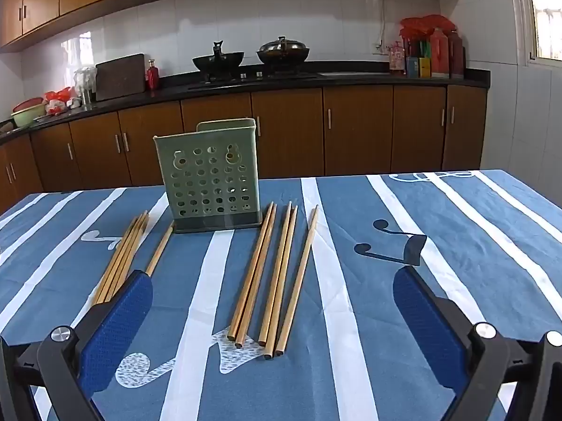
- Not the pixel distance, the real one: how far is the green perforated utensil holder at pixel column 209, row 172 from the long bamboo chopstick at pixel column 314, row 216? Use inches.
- Roughly 6.4 inches.
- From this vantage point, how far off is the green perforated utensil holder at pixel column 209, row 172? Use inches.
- Roughly 14.6 inches.
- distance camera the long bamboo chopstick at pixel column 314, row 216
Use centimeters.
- Roughly 41.7 centimeters.
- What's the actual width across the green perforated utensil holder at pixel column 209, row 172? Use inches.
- Roughly 5.0 inches.
